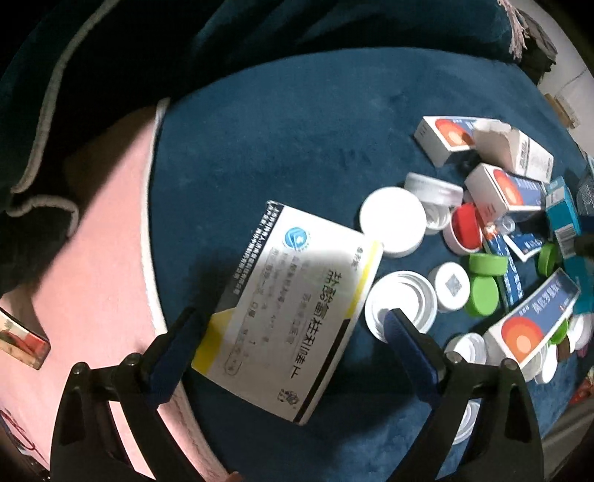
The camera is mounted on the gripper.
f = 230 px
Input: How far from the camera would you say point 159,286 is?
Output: Roughly 123 millimetres from the viewpoint.
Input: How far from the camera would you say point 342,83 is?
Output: Roughly 182 millimetres from the viewpoint.
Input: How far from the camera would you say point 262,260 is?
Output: Roughly 106 millimetres from the viewpoint.
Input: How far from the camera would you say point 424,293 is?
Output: Roughly 110 millimetres from the viewpoint.
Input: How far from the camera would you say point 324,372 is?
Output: Roughly 88 millimetres from the viewpoint.
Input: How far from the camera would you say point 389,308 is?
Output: Roughly 108 millimetres from the viewpoint.
